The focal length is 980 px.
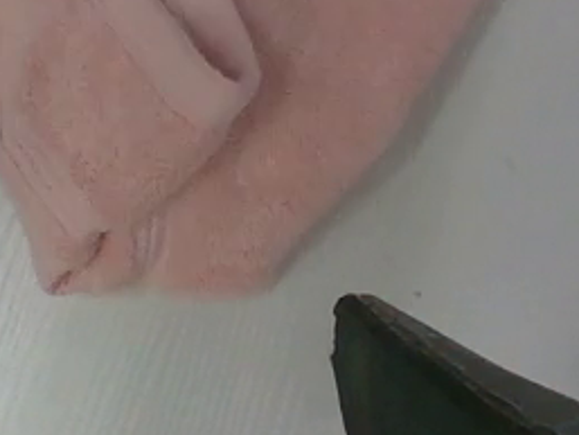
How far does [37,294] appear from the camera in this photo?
0.328 meters

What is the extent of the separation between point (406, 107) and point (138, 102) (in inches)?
3.44

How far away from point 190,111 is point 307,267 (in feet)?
0.210

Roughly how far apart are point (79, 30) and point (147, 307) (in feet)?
0.323

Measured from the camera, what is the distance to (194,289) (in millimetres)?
328

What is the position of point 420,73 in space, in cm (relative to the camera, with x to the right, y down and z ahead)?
(4.0, -4.7, 33.4)

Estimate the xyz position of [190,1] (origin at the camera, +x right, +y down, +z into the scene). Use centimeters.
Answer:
(-3.4, -7.4, 33.1)

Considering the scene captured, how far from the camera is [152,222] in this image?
0.328m

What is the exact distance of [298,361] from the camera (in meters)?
0.327

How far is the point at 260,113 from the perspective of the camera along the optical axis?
0.332 m

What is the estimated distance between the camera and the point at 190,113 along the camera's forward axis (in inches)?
12.82

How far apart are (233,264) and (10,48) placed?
108 mm

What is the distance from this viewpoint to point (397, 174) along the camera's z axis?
0.331m

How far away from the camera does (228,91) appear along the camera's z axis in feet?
1.061

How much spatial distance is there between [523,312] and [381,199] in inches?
2.17

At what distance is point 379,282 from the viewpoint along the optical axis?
329 mm

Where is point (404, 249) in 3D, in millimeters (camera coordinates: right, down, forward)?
(35, 10, 329)

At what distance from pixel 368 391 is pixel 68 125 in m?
0.215
